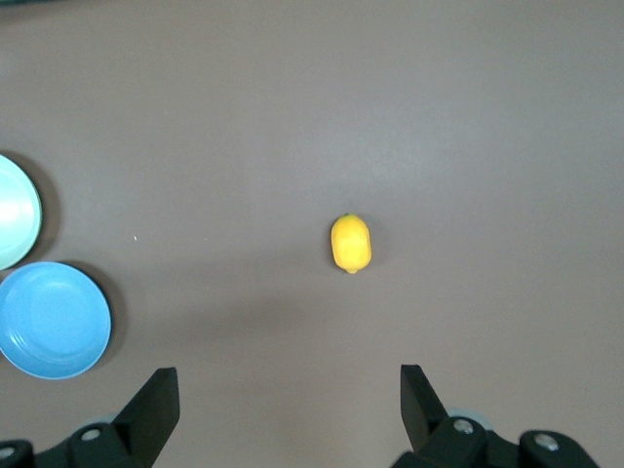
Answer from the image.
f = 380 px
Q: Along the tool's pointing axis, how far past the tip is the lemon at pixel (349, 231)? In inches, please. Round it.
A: Moving straight along its axis, the tool tip reaches the level of the lemon at pixel (349, 231) after 16 in.
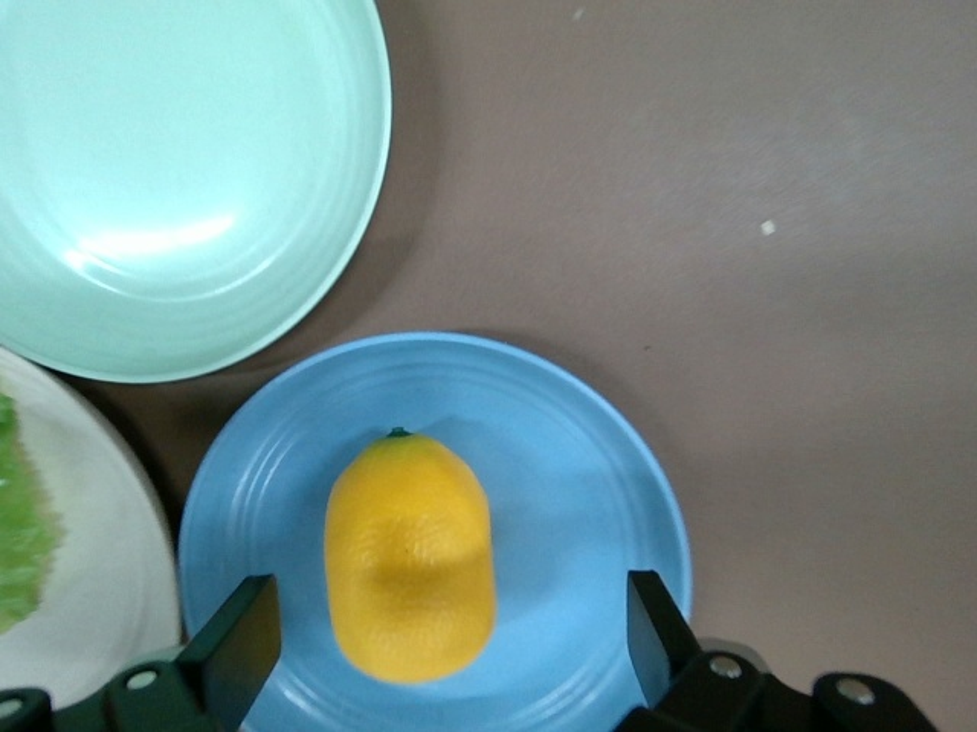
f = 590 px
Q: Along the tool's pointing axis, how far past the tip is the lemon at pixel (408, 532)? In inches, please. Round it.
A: Moving straight along its axis, the tool tip reaches the level of the lemon at pixel (408, 532) after 1 in.
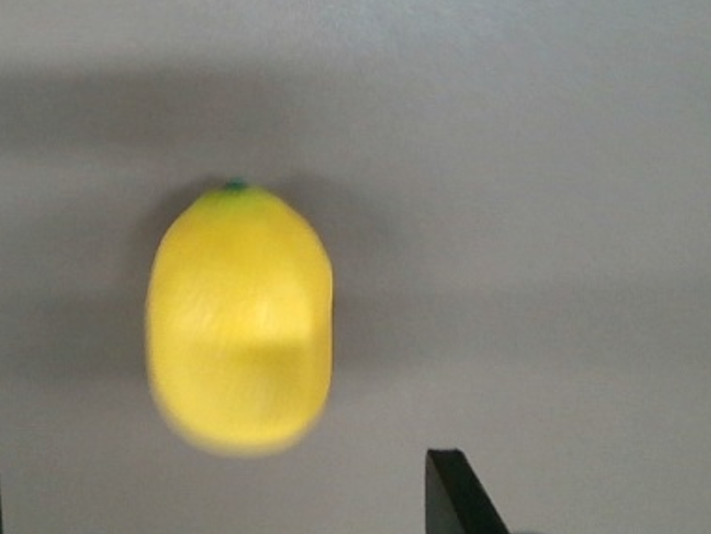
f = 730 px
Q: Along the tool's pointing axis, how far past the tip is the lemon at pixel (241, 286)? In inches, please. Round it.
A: Moving straight along its axis, the tool tip reaches the level of the lemon at pixel (241, 286) after 2 in.
